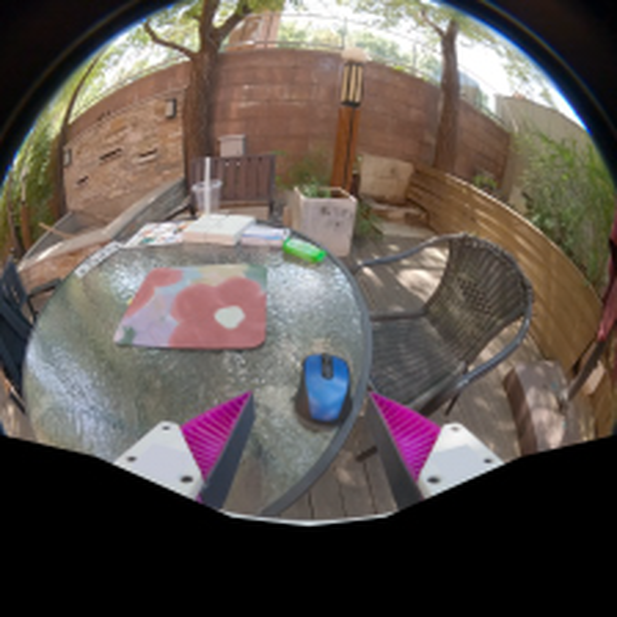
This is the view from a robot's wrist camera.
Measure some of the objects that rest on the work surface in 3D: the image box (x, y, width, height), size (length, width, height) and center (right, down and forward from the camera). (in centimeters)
blue computer mouse: [295, 353, 58, 71]; [7.8, 5.9, 3.3]; [1.5, 9.0, 25.8] cm

